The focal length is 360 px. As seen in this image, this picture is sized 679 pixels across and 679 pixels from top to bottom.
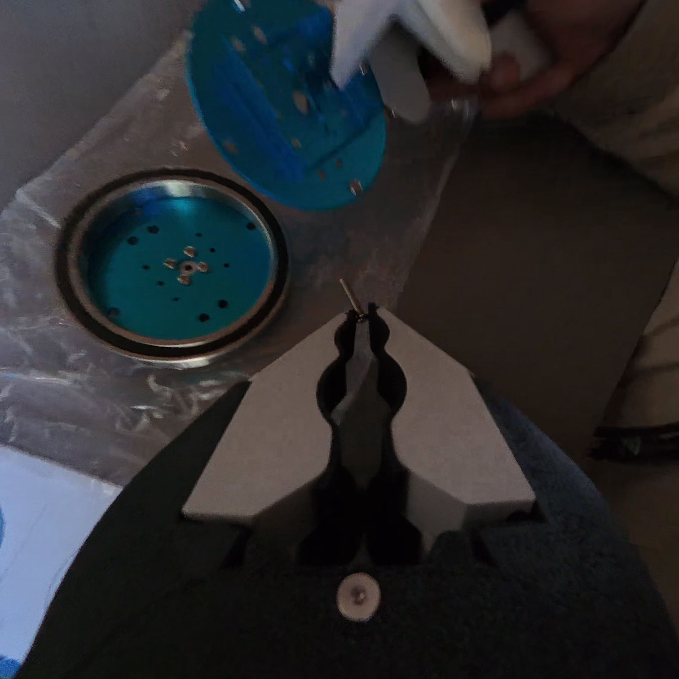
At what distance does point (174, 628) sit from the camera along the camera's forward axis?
0.048 metres

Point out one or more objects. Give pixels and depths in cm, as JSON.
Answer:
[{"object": "blue round plate", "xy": [281, 101], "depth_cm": 13.5}, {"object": "grey table", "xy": [29, 68], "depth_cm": 20.0}, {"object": "thin metal screw", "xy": [350, 293], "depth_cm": 18.1}, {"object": "blue disc", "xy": [174, 264], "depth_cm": 17.2}]

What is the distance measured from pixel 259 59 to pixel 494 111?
0.144 meters

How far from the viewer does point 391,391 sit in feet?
0.344

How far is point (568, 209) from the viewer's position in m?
0.227

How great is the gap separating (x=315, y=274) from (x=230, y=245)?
0.042m

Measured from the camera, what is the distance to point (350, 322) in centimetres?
12.4

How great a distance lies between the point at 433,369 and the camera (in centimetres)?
9.8

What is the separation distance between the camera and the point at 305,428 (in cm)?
8.2

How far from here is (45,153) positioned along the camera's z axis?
0.187 meters

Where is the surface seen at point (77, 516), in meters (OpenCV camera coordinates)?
(-0.096, 0.066, 0.142)

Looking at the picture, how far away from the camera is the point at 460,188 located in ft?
0.717

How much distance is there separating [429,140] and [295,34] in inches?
4.60

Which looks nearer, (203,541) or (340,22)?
(203,541)

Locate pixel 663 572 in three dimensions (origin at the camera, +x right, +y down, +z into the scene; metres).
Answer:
(0.139, 0.099, 0.142)

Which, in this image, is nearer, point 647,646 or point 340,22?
point 647,646

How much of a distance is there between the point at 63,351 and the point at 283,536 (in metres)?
0.142
